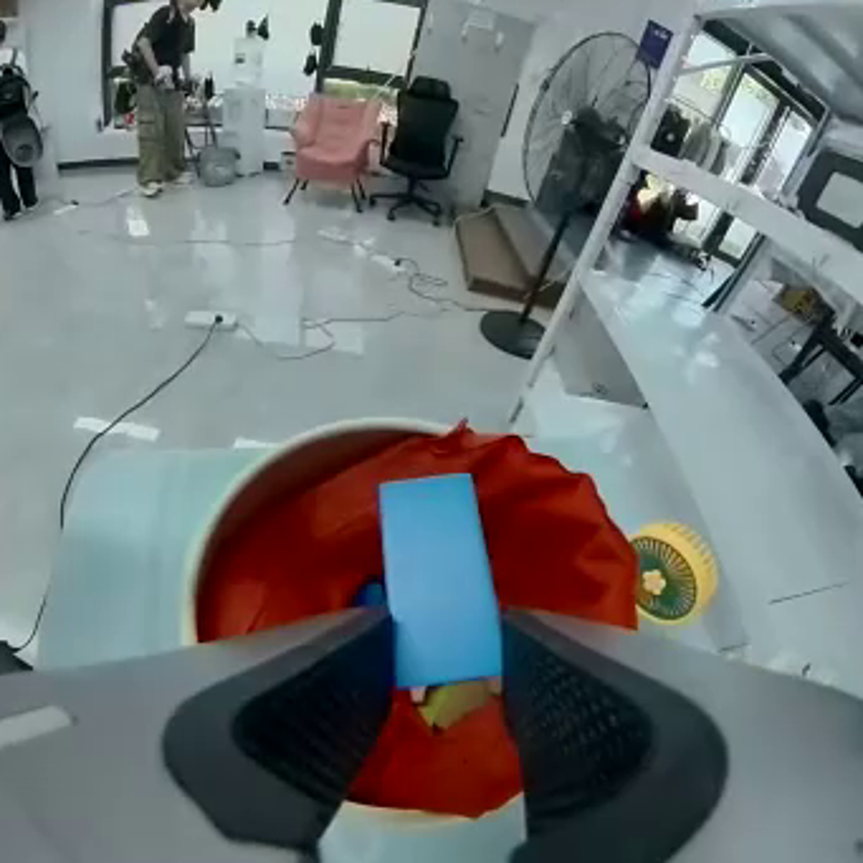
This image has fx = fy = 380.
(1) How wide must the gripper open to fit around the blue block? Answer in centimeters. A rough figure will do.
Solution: 3 cm.
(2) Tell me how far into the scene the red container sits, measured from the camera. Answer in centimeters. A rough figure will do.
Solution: 17 cm.
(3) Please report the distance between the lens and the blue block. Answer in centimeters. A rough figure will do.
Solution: 11 cm.
